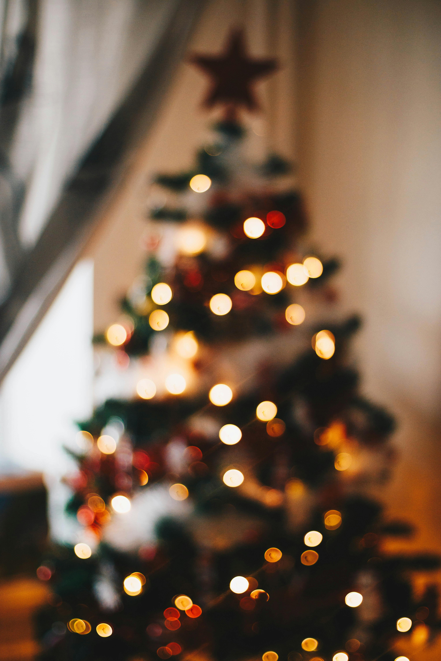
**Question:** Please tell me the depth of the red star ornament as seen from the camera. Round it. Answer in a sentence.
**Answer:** From the lens, the red star ornament is about 1.3 metres away.

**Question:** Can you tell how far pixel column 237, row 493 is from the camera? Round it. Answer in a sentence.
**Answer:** The picture puts pixel column 237, row 493 at a depth of 1.3 metres.

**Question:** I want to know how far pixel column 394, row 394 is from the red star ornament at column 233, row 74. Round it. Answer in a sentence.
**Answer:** In the real scene, pixel column 394, row 394 and the red star ornament at column 233, row 74 are separated by 1.0 metres, point to point.

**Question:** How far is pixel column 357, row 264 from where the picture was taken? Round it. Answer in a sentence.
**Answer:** The z-distance from the camera to pixel column 357, row 264 is 1.8 metres.

